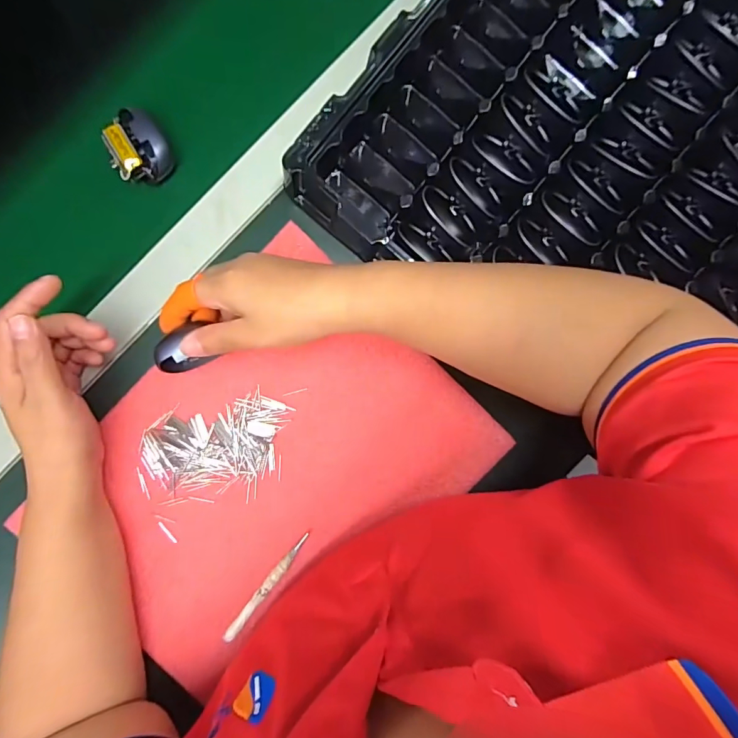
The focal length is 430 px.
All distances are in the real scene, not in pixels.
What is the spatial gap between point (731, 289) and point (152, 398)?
0.485m

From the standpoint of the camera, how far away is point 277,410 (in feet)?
1.174

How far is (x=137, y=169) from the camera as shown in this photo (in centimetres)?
35.1

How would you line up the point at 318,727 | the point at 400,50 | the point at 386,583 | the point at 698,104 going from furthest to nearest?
1. the point at 698,104
2. the point at 400,50
3. the point at 386,583
4. the point at 318,727

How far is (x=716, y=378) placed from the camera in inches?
8.61

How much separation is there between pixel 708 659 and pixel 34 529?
380mm

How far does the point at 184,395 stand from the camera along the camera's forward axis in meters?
0.351

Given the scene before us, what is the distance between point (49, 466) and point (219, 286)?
0.567ft

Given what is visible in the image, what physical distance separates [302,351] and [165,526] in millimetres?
185

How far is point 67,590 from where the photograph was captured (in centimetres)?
29.7

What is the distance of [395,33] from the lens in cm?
34.1

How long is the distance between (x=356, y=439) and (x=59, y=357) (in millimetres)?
239

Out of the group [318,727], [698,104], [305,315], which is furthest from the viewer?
[698,104]

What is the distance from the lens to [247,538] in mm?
351

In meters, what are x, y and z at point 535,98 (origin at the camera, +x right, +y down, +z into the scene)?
(0.128, -0.209, 0.363)

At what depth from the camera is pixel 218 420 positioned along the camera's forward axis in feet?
1.157

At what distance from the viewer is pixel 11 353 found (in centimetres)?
27.2

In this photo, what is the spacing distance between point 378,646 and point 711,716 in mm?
146

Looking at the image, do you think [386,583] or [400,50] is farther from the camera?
[400,50]

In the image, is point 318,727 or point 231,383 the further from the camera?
point 231,383

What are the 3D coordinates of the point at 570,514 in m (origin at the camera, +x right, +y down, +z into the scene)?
(0.108, 0.079, 0.237)

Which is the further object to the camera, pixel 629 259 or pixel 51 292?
pixel 629 259

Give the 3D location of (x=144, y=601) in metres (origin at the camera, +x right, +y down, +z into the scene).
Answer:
(-0.189, 0.196, 0.343)
